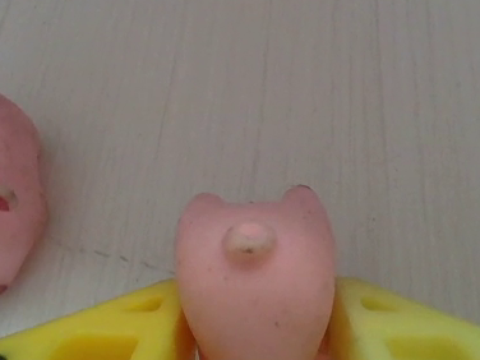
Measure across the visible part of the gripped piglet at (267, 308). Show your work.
Physical size ≈ 2.3 cm
Edges: (183, 312), (333, 306)
Size in pixels = √((333 − 183)² + (312 − 306)²) = 150 px
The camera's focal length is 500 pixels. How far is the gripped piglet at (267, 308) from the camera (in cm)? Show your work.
Depth = focal length × physical size / size in pixels = 500 × 2.3 / 150 = 7.7 cm
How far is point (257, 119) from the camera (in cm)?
13.1
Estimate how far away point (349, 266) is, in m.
0.112
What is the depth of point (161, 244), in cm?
11.7
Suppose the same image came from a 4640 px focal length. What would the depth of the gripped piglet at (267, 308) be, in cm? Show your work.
Depth = focal length × physical size / size in pixels = 4640 × 2.3 / 150 = 71.1 cm
